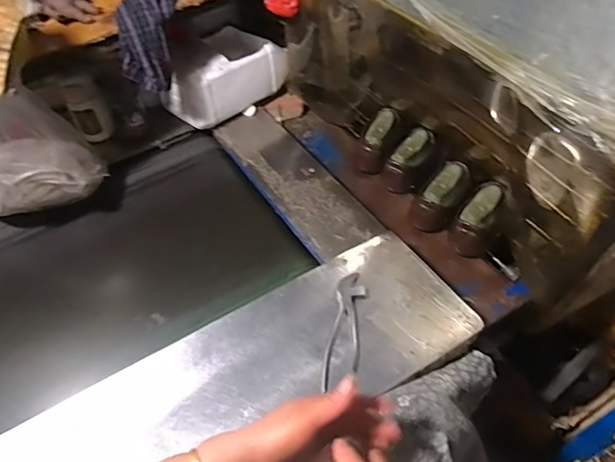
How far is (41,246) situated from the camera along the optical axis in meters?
0.88

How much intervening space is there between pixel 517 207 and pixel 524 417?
0.47 meters

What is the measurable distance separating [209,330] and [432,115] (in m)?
0.64

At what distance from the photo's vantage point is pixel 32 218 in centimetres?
90.8

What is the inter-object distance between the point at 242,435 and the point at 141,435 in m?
0.26

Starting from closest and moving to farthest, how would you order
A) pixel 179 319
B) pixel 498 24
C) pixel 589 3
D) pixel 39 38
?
pixel 589 3 < pixel 498 24 < pixel 179 319 < pixel 39 38

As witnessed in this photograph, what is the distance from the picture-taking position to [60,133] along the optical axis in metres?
0.96

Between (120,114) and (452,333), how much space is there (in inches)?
30.92

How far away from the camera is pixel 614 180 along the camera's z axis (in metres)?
0.58

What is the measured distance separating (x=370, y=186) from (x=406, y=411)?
533mm

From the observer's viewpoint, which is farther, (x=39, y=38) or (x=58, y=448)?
(x=39, y=38)

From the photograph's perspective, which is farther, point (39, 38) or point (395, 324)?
point (39, 38)

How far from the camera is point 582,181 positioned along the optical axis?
604 mm

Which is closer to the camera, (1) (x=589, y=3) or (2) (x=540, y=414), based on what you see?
(1) (x=589, y=3)

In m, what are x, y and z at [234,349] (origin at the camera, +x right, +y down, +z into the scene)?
(-0.105, 0.171, 0.683)

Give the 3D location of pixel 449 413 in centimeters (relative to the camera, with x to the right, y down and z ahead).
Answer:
(17.5, 22.5, 58.9)

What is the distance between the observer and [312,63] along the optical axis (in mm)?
1021

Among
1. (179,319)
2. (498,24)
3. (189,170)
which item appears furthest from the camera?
(189,170)

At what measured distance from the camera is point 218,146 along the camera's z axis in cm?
103.7

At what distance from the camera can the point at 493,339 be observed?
3.166 feet

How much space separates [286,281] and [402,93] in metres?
0.50

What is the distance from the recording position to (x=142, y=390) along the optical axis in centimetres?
65.9

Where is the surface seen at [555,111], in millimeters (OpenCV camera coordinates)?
(302, -145, 589)
